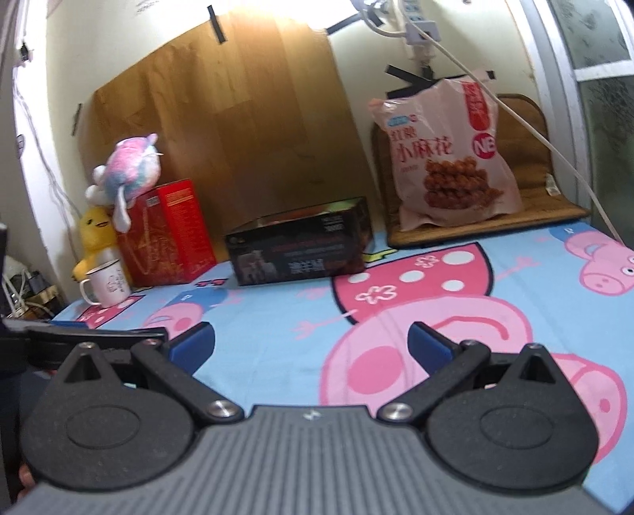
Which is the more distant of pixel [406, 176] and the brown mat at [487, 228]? pixel [406, 176]
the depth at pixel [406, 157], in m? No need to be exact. 0.44
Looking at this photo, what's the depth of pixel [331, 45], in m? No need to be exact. 0.46
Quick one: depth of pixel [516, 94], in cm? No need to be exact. 41
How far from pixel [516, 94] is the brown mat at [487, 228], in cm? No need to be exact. 32
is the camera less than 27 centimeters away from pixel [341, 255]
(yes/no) no
